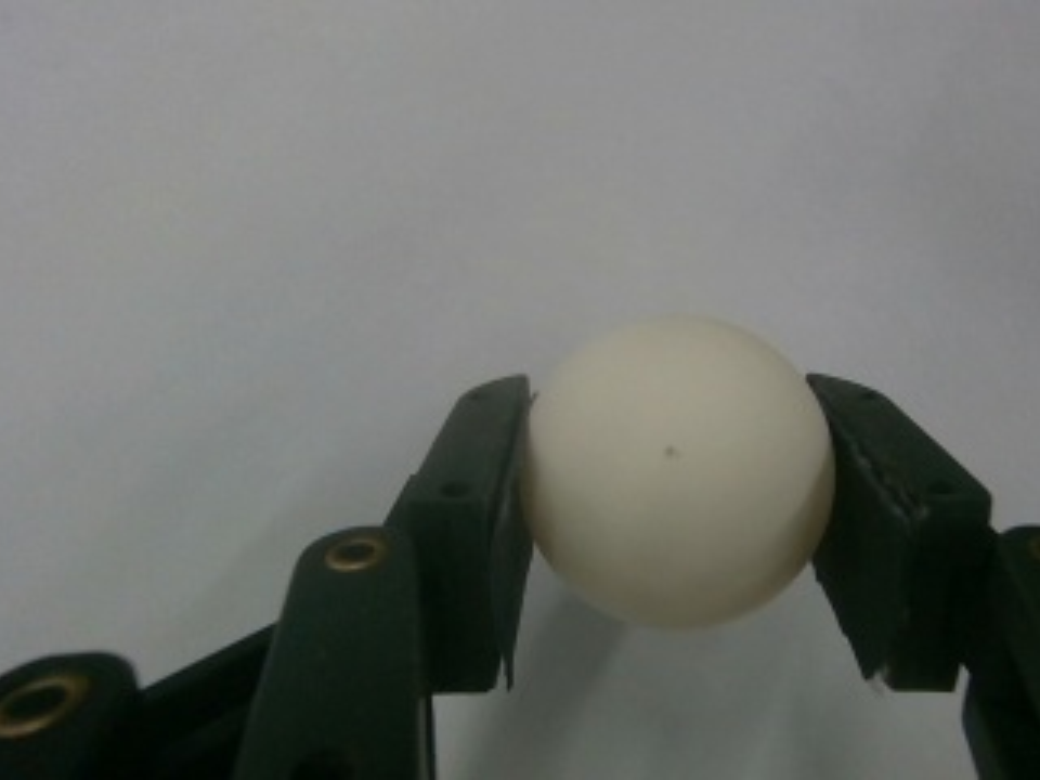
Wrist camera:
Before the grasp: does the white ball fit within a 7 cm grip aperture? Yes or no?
yes

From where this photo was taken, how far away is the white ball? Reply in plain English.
I'd say 6.6 cm.

